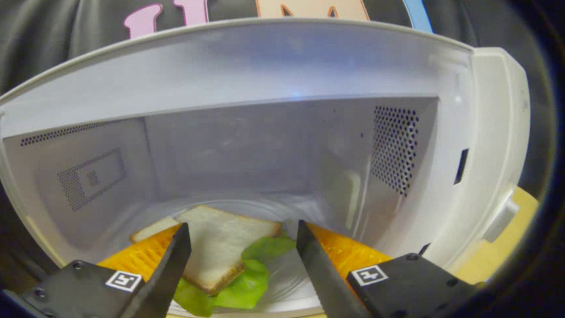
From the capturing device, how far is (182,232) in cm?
12.7

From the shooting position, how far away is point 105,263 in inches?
2.63

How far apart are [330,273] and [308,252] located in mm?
45

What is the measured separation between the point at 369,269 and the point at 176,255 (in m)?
0.107

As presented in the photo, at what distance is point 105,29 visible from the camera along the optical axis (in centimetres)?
36.7

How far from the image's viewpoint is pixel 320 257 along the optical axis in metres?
0.109

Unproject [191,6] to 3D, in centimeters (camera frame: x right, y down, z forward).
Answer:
(-22.1, -46.0, 38.0)

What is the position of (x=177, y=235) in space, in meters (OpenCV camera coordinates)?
(-0.066, 0.060, 0.120)

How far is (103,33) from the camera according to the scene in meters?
0.372

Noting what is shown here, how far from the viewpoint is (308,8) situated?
1.331ft

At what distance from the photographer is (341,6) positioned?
15.99 inches

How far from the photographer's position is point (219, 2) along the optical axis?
385 mm

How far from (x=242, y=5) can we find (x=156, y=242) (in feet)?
1.893

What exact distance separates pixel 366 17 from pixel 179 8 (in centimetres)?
51.8

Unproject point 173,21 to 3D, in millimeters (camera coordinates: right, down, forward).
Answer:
(-274, -415, 393)

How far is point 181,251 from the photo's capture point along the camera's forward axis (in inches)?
4.60
